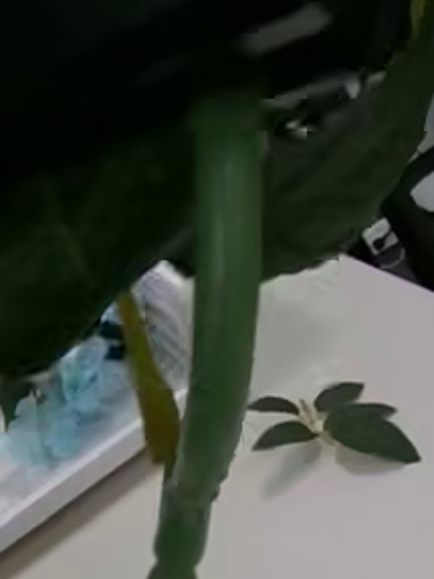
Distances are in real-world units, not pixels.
[INFO] distance the point at x=334, y=398 to the point at x=257, y=493: 10.6cm.
[INFO] sensor-to-point at x=372, y=545 distance: 49.7cm.
[INFO] range to the point at x=144, y=553: 60.1cm.
[INFO] the point at x=65, y=511 camera range: 70.2cm.
[INFO] depth to the point at x=3, y=557: 68.8cm.
[INFO] range delta the point at x=334, y=398 minus the point at x=376, y=483: 10.0cm.
